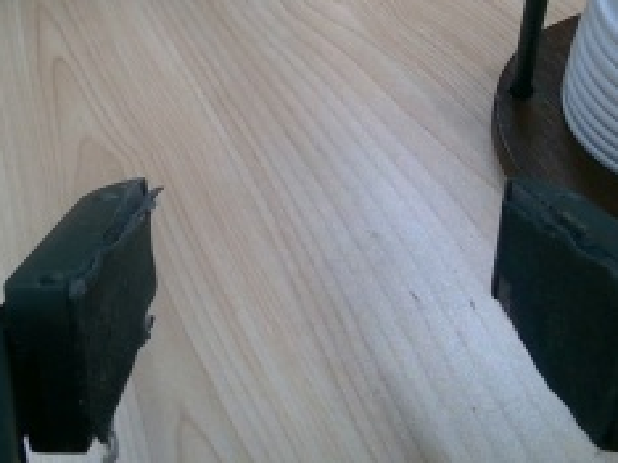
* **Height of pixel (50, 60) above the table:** 0.0 centimetres.
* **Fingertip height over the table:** 7.8 centimetres.
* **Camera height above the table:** 17.5 centimetres.
